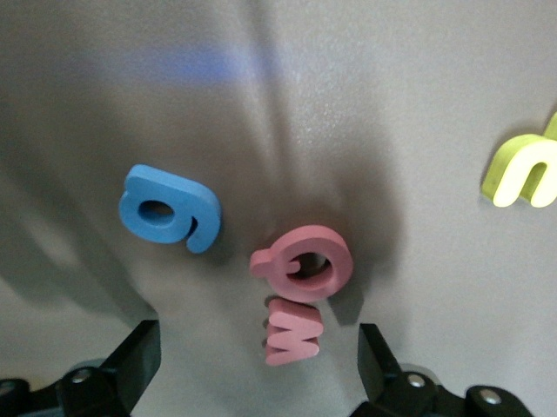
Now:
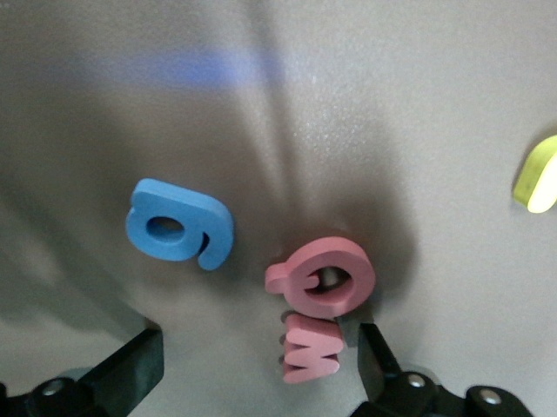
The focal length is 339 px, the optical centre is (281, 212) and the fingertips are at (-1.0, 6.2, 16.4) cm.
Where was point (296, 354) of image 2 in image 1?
[278, 337]
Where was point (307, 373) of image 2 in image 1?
[288, 355]
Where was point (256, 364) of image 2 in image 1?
[240, 346]
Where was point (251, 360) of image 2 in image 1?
[235, 342]
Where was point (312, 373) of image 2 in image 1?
[292, 355]
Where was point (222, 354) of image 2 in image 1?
[209, 336]
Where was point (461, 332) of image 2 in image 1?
[435, 319]
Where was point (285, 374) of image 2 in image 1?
[267, 356]
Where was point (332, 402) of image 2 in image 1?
[313, 386]
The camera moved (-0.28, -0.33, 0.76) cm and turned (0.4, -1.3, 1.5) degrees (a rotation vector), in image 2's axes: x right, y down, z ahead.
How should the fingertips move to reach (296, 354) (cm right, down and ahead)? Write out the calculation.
Same point in image 1: (278, 337)
Lens distortion: small, but the shift is too small to rely on once the turn is undone
Depth ≈ 13.8 cm
Right of the camera = (x - centre x) · depth / focal length = (296 - 281) · 13.8 / 339 = 0.6 cm
Down from the camera = (y - centre y) · depth / focal length = (354 - 212) · 13.8 / 339 = 5.8 cm
Offset = (right, down, depth) - fingertips = (0.6, 5.8, 13.8) - (-1.0, 6.2, 16.4) = (1.6, -0.4, -2.6) cm
Is that point where the fingertips would close? maybe
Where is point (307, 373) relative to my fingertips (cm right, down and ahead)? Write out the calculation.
Same point in image 1: (288, 355)
Lens distortion: small
Corrected for the turn = (288, 355) rotated by (-0.4, 1.3, -1.5) degrees = (300, 358)
Shift in y = 358 - 373 = -15 px
Pixels from centre = 358 - 212 = 146 px
Depth = (focal length · move down - pixels from centre · move ahead) / shift = (339 · (-0.33) - 146 · 0.76) / (-15) = (-111.87 - 110.96) / (-15) = -222.83 / (-15) = 14.9 cm
Right of the camera = (x - centre x) · depth / focal length = (307 - 281) · 14.9 / 339 = 1.1 cm
Down from the camera = (y - centre y) · depth / focal length = (373 - 212) · 14.9 / 339 = 7.1 cm
Offset = (right, down, depth) - fingertips = (1.1, 7.1, 14.9) - (-1.0, 6.2, 16.4) = (2.1, 0.9, -1.5) cm
Is that point where the fingertips would close? maybe
